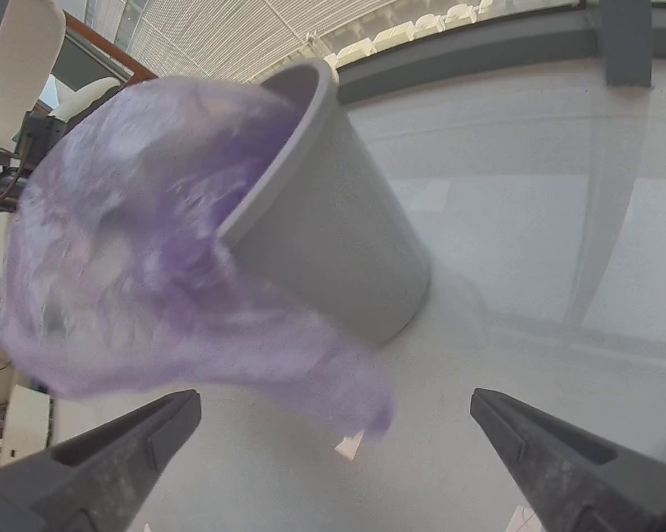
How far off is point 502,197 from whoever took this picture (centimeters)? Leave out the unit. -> 29.9
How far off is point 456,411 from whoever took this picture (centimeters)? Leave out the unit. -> 23.8
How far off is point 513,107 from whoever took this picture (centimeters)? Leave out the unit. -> 33.5
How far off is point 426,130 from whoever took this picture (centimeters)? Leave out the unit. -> 41.9
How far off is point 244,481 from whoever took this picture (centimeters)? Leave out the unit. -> 34.4
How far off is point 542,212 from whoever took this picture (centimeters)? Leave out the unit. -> 26.2
